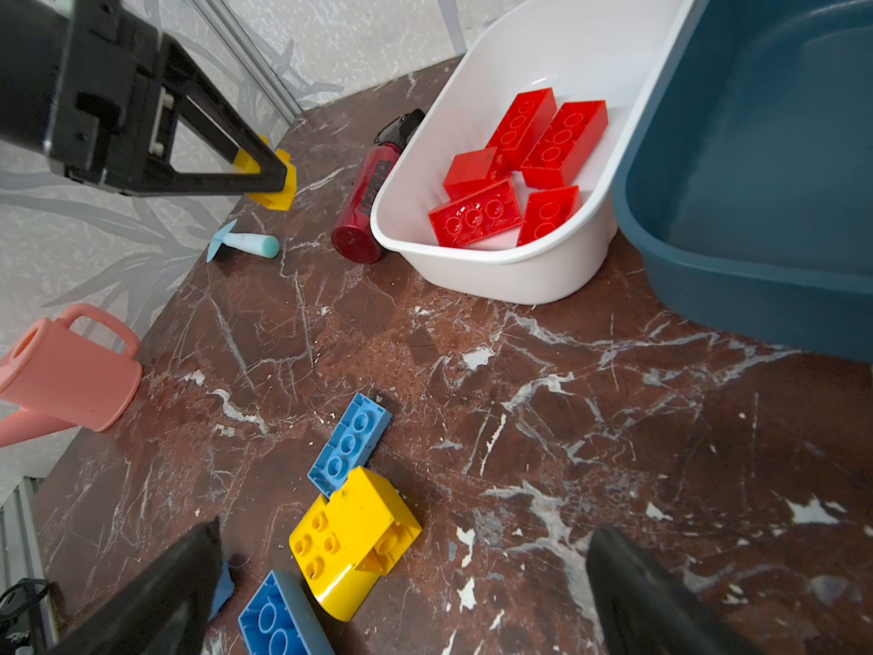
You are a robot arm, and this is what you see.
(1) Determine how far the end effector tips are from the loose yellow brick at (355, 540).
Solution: The fingertips are 123 millimetres from the loose yellow brick at (355, 540).
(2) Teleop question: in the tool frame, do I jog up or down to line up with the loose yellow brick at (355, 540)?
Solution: For pointing at the loose yellow brick at (355, 540), the required vertical shift in the gripper's frame is down.
